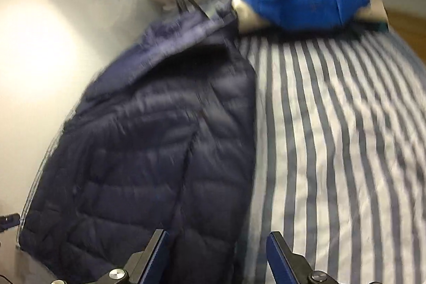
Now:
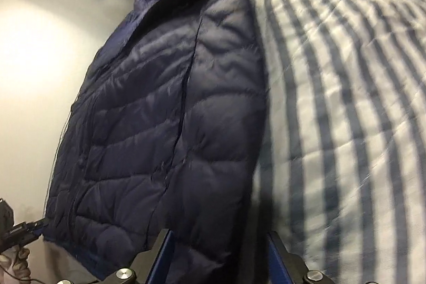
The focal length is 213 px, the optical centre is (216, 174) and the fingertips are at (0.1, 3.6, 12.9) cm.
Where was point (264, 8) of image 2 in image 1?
[265, 95]
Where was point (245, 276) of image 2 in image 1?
out of view
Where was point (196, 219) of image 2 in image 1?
[188, 274]
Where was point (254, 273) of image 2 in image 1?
out of view
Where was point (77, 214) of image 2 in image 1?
[69, 242]
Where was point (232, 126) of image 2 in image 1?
[224, 214]
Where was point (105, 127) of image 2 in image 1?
[103, 167]
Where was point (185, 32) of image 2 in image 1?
[191, 99]
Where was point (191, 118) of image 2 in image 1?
[190, 195]
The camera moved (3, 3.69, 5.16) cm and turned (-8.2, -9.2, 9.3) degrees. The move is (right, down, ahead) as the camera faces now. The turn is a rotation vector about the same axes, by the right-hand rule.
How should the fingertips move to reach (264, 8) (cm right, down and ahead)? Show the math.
Match in image 1: (265, 95)
Lens distortion: too large to triangulate
Depth by eye ≈ 18.7 cm
Right of the camera ≈ 5.7 cm
Down from the camera ≈ -19.2 cm
From the fingertips = (right, down, depth) - fingertips = (5.7, -19.2, 18.7) - (0.1, 3.6, 12.9) = (5.6, -22.8, 5.8) cm
If I closed now, would that point be between the fingertips? no
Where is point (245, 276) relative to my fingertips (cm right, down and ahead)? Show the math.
Match in image 1: out of view, so can't triangulate
Depth by eye ≈ 13.3 cm
Right of the camera ≈ 2.0 cm
Down from the camera ≈ 7.0 cm
From the fingertips = (right, down, depth) - fingertips = (2.0, 7.0, 13.3) - (0.1, 3.6, 12.9) = (1.9, 3.4, 0.4) cm
If I closed now, would that point be between the fingertips? no
